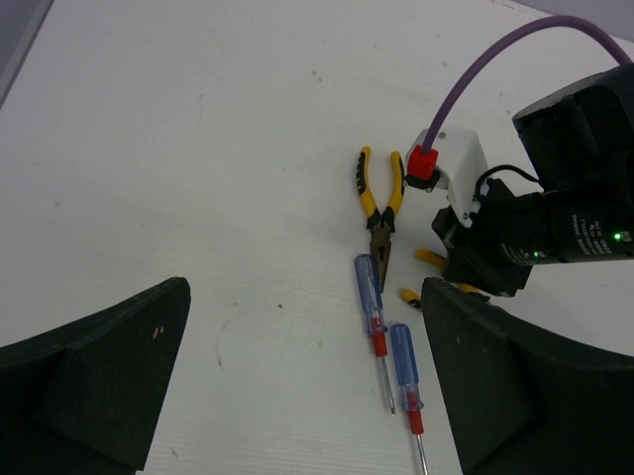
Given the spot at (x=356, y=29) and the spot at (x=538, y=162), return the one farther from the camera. The spot at (x=356, y=29)
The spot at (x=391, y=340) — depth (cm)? 38.6 cm
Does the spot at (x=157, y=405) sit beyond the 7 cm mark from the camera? Yes
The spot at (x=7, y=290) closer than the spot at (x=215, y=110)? Yes
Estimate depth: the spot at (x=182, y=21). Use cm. 44.3 cm
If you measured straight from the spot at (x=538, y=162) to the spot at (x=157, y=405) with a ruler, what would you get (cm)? 25.2 cm
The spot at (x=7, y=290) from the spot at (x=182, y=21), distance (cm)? 33.8 cm
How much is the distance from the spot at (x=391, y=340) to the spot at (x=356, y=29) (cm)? 38.9 cm
